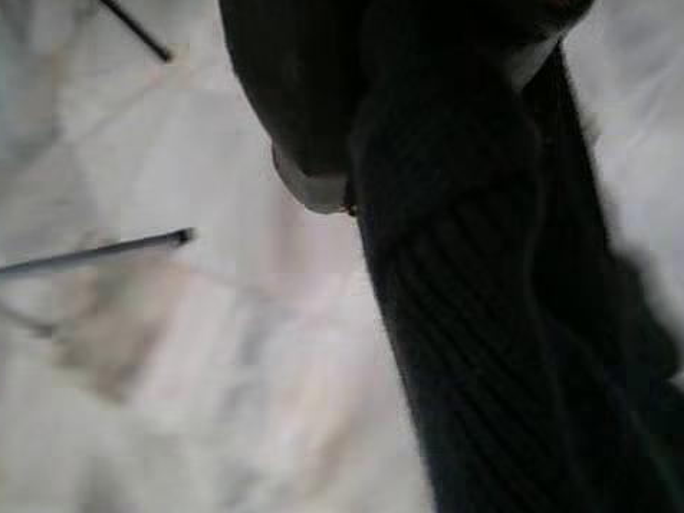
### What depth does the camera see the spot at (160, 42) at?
103.5 centimetres

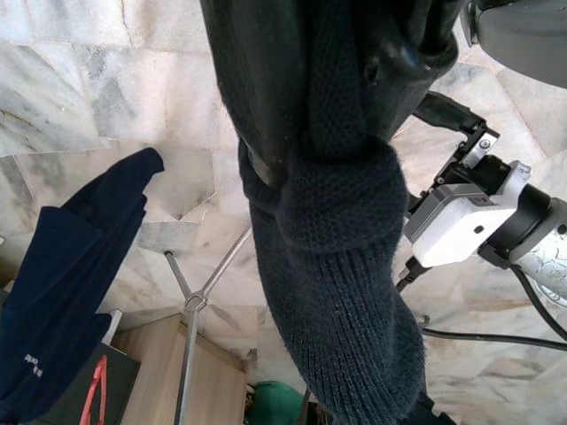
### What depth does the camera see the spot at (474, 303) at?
150.2 centimetres

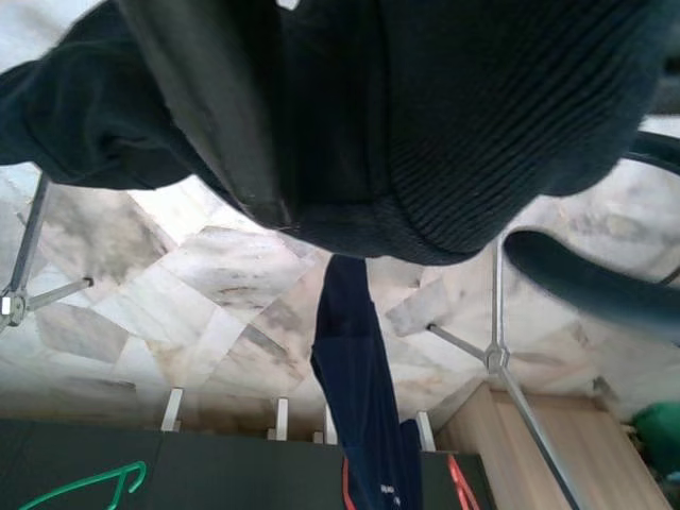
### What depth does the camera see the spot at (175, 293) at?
116.7 centimetres

